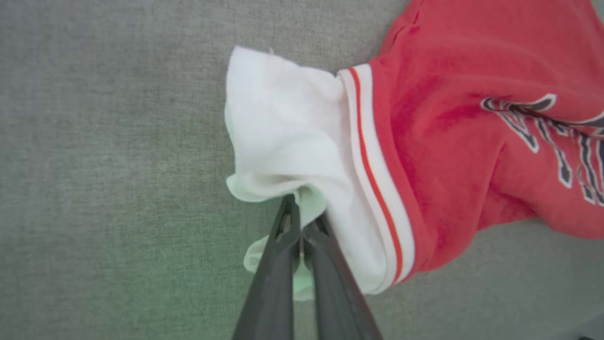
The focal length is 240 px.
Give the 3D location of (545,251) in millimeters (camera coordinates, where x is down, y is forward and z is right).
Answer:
(59, 167, 176)

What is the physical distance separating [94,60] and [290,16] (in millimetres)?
93

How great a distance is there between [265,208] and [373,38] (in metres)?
0.108

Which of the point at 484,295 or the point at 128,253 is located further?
the point at 484,295

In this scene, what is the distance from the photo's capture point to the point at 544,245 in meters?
0.166

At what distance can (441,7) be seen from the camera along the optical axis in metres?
0.133

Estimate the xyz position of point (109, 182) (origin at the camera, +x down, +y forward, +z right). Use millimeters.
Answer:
(5, 101, -82)

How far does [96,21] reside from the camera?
0.101 m

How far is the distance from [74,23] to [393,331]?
227 mm

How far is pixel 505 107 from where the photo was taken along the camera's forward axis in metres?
0.131

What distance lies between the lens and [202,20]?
0.110 m

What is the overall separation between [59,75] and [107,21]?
0.032 meters

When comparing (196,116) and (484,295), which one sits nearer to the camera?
(196,116)

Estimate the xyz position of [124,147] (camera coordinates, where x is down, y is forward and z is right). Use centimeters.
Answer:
(-1.0, 10.2, -7.7)

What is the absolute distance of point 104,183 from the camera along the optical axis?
101 millimetres

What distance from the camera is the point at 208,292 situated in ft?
0.371

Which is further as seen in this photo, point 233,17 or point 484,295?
point 484,295

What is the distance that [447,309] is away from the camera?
14.9 cm

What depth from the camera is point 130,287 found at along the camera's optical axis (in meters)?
0.104

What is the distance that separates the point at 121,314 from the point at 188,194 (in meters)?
0.061

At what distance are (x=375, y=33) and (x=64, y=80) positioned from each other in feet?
0.497
